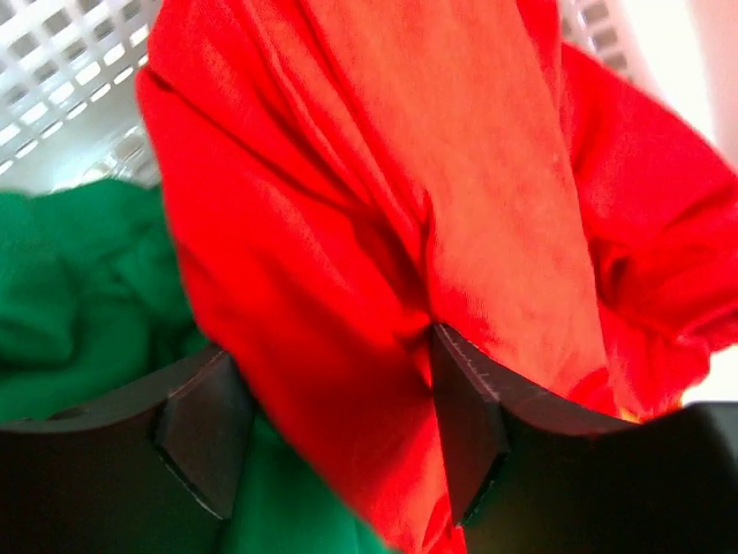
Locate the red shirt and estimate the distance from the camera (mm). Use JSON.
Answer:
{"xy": [288, 300], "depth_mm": 118}

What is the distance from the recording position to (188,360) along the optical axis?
10.6 cm

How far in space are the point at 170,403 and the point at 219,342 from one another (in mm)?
38

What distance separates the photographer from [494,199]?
0.137 meters

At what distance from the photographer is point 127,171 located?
0.171m

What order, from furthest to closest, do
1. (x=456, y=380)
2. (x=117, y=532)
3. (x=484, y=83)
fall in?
(x=484, y=83) > (x=456, y=380) > (x=117, y=532)

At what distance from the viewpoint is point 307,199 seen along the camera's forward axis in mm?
117

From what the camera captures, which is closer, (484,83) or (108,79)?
(484,83)

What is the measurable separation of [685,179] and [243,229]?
0.169 m

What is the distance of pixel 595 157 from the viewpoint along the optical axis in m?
0.169

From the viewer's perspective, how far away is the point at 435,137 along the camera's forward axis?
4.75 inches

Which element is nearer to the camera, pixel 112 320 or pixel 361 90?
pixel 361 90

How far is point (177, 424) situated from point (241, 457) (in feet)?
0.154

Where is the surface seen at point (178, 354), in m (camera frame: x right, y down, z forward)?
(-0.065, 0.026, 0.160)

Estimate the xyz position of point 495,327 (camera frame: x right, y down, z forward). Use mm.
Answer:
(43, 15, 144)

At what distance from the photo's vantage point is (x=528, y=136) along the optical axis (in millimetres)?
141

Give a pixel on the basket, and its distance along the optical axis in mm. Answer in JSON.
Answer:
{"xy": [52, 57], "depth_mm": 141}

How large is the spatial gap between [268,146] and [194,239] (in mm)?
29

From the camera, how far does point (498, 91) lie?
131 millimetres
